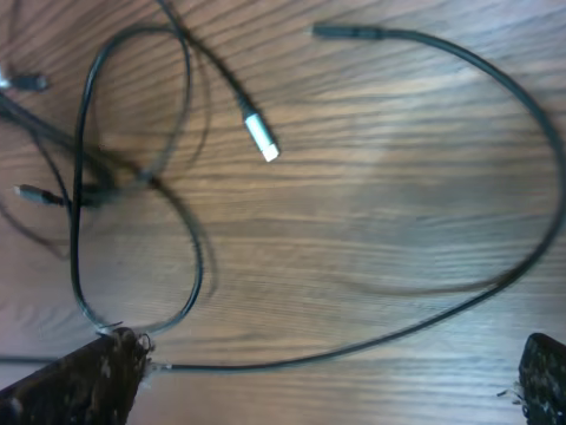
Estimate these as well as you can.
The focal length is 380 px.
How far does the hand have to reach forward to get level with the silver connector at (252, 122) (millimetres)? 162 mm.
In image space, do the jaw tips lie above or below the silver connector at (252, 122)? Below.
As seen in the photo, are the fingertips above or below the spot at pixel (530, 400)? Above.
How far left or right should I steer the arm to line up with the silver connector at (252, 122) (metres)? 0.052 m left.
